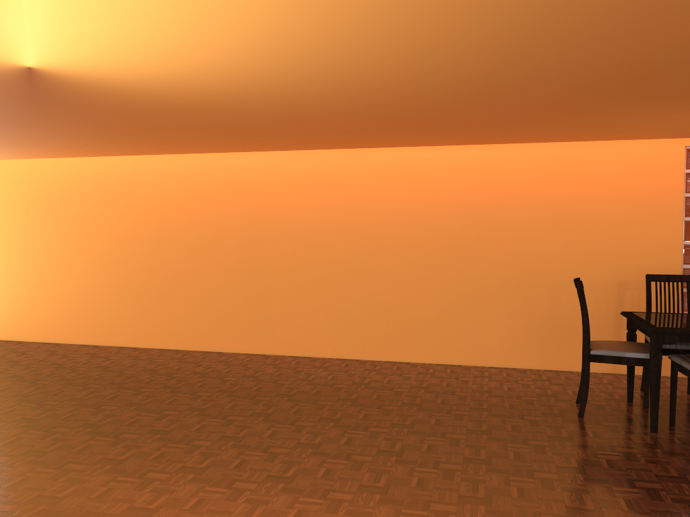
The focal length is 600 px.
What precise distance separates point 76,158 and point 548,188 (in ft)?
13.9

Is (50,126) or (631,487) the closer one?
(631,487)

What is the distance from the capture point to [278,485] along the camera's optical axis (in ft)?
8.40

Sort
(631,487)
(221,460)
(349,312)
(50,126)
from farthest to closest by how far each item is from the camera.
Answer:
(349,312)
(50,126)
(221,460)
(631,487)

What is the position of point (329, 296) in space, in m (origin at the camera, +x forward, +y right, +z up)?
(5.09, -0.13, -0.32)

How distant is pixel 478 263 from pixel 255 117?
2.30 meters

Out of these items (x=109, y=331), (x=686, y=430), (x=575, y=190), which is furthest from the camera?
(x=109, y=331)

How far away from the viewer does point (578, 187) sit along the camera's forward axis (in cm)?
457

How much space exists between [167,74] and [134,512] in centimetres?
172

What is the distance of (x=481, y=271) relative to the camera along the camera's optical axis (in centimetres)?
477

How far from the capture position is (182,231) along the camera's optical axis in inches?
212

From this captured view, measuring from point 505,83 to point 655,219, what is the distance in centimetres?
258

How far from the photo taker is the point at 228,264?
530 cm

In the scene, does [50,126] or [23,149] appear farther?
[23,149]

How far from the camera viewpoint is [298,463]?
2.80 meters

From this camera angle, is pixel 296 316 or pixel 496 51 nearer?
pixel 496 51

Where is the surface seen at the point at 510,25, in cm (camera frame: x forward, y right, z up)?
(182, 50, 71)

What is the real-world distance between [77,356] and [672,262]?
486 centimetres

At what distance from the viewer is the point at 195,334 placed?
17.7 feet

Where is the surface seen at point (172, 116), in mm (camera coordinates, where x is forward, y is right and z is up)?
(3282, -949, 779)

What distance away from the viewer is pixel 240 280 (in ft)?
17.3

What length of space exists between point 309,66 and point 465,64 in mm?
586

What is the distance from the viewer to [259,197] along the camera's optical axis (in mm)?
5197
